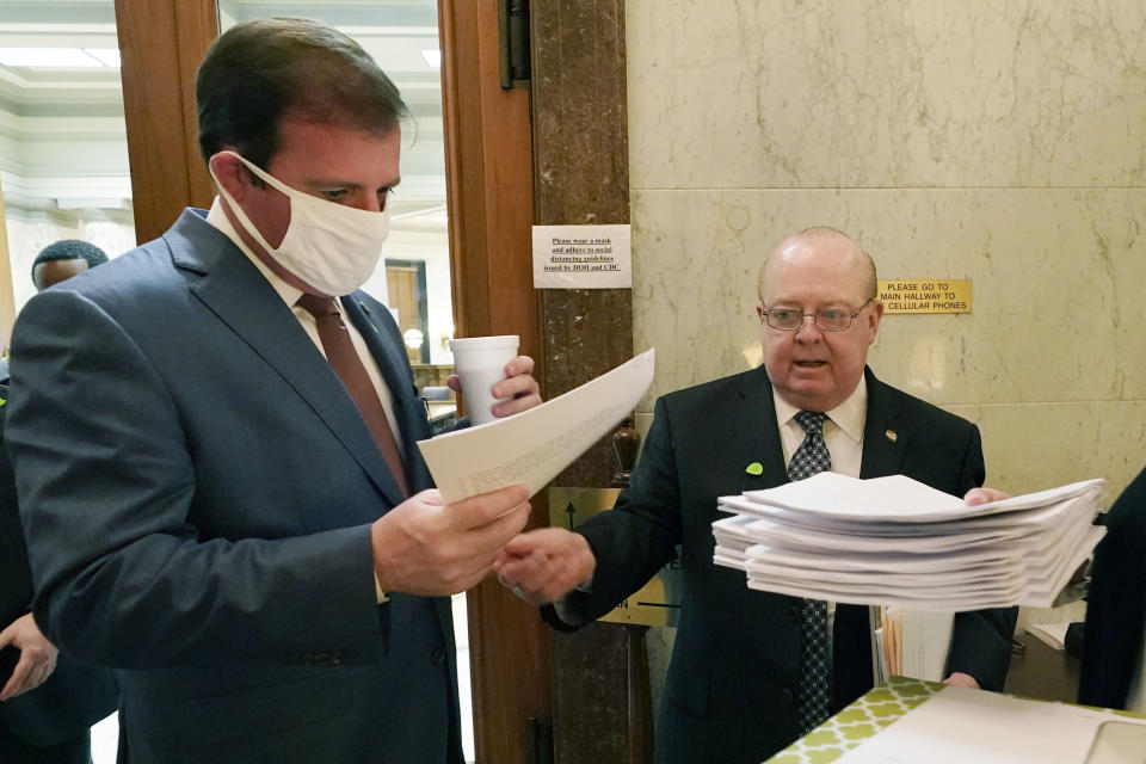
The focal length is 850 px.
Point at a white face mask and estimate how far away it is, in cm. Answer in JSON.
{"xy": [321, 238], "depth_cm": 87.6}
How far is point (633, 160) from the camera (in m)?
1.53
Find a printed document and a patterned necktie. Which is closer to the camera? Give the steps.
Printed document: at (535, 436), depth ≈ 67.8 cm
Patterned necktie: at (812, 609), depth ≈ 109.4 cm
Depths: 67.8 < 109.4
Closer: printed document
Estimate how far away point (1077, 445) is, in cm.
162.3
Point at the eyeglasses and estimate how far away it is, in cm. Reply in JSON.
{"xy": [817, 318], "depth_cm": 117.5}
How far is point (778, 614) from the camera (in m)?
1.10
